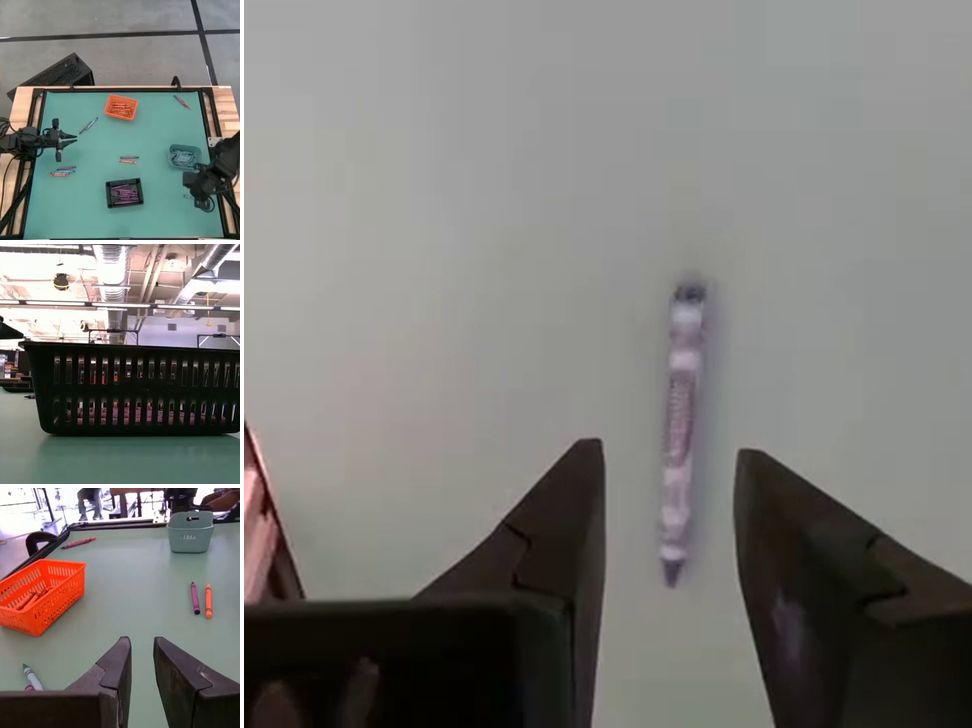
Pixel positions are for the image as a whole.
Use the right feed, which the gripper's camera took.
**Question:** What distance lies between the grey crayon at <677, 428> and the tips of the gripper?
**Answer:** Approximately 81 mm

